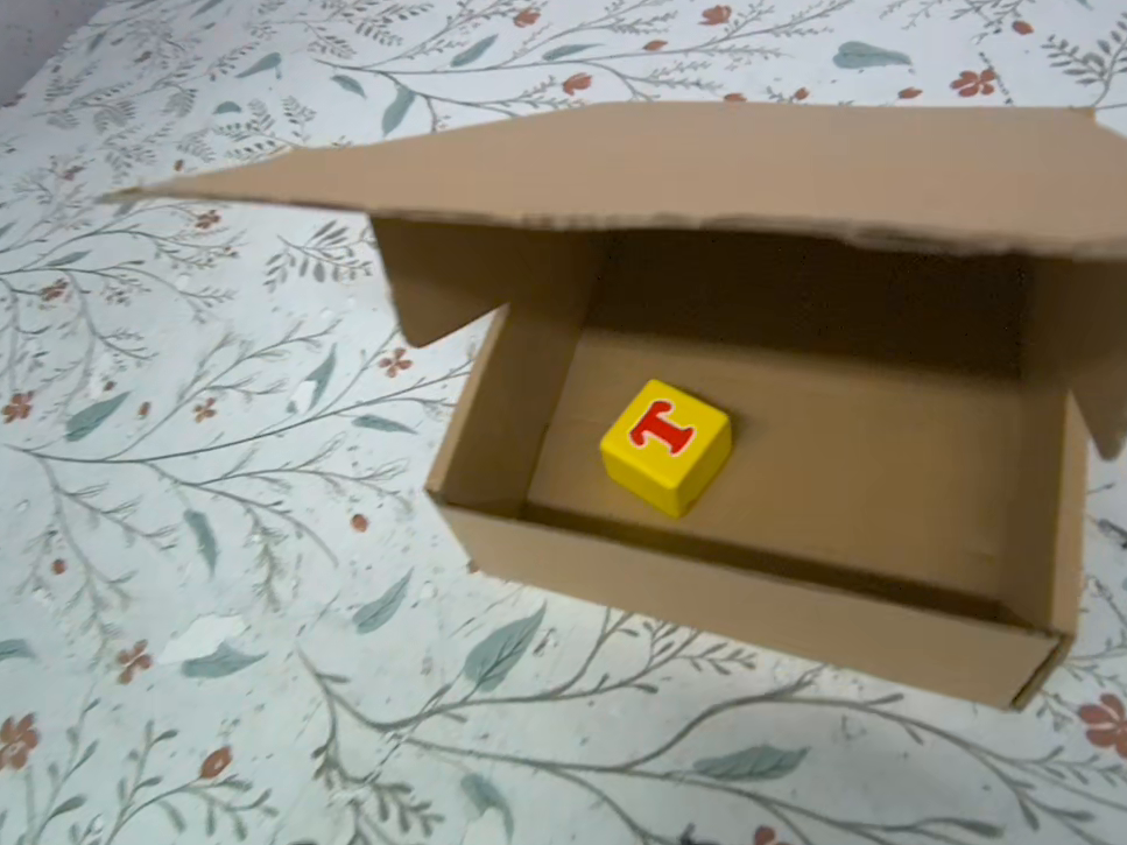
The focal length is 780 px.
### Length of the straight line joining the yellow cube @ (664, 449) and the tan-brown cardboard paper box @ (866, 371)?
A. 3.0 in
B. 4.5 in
A

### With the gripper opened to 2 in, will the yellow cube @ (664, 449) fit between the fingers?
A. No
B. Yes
B

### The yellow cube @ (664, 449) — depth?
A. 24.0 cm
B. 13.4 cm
A

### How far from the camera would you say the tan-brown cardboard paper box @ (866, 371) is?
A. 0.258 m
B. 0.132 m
A

